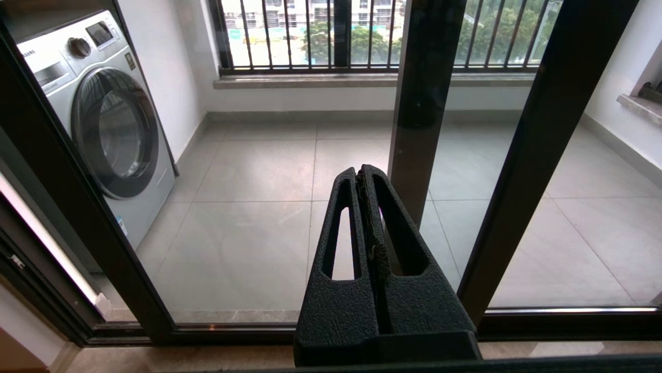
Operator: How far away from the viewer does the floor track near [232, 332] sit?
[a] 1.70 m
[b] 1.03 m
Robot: b
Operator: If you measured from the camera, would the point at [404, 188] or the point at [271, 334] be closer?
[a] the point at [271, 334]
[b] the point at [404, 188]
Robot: b
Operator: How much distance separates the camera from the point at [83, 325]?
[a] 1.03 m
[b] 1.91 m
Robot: a
